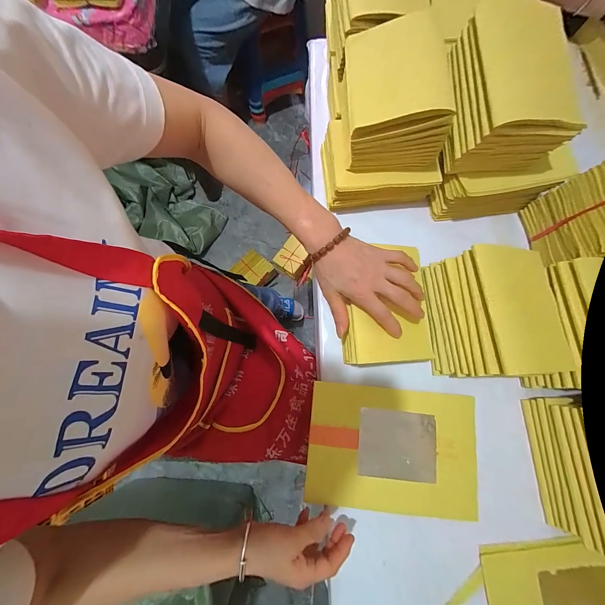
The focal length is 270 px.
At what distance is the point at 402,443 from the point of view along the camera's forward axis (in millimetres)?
373

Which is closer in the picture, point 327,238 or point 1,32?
point 1,32

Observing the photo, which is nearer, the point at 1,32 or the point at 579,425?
the point at 1,32

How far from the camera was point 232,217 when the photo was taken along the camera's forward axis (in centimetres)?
141.3

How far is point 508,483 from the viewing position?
386mm

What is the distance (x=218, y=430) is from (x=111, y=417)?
0.303m

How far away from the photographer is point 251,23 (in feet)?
3.260

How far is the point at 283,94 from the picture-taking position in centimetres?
149.2

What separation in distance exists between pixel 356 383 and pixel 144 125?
0.383 metres

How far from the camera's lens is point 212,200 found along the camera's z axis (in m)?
1.452

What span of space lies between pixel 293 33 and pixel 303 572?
1.854 metres

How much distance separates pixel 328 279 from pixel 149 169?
1.434 m

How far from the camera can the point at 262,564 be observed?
278mm

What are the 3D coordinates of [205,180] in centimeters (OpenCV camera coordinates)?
(-52.3, -65.9, 143.9)

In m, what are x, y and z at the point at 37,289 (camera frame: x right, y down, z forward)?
(-0.150, -0.007, 0.151)

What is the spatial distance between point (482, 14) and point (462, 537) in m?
0.689

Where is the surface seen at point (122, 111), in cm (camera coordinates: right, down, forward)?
(-13.7, -14.6, 20.4)

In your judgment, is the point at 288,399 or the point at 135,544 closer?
the point at 135,544

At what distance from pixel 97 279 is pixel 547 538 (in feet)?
1.937

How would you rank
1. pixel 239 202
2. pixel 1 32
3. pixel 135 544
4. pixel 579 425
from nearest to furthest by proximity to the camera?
1. pixel 1 32
2. pixel 135 544
3. pixel 579 425
4. pixel 239 202

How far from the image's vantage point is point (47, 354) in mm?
156

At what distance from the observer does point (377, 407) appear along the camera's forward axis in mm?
381

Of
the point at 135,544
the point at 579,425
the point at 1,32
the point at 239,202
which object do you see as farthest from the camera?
the point at 239,202
